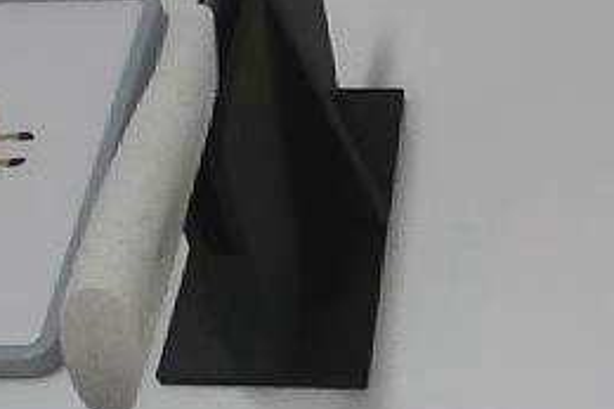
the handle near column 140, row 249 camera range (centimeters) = 27.4
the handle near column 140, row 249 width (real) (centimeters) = 2.2
